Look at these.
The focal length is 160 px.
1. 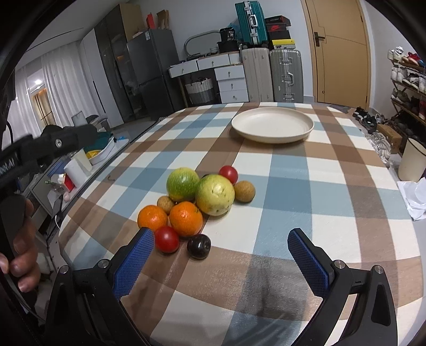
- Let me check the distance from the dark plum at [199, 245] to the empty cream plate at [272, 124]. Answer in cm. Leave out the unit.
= 33.4
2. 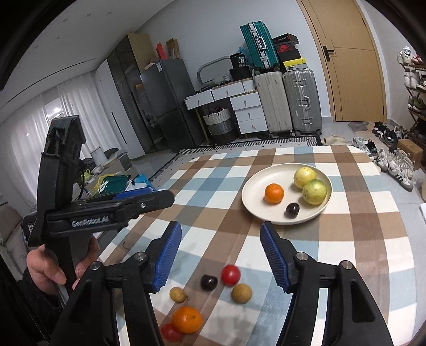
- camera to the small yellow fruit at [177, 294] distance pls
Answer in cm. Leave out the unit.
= 19.8
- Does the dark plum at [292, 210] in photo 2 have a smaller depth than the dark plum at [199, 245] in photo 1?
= no
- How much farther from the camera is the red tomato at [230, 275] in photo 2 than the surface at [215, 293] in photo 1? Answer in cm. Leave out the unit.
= 7.0
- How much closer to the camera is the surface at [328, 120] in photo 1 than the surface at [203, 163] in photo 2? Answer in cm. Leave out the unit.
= 25.9
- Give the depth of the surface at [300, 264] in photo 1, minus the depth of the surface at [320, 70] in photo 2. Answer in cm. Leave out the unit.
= -129.4
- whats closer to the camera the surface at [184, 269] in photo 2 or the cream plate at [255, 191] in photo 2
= surface at [184, 269] in photo 2
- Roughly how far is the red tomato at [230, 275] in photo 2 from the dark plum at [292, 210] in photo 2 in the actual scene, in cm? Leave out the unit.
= 15.4
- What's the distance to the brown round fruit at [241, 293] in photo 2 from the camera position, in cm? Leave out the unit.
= 17.5
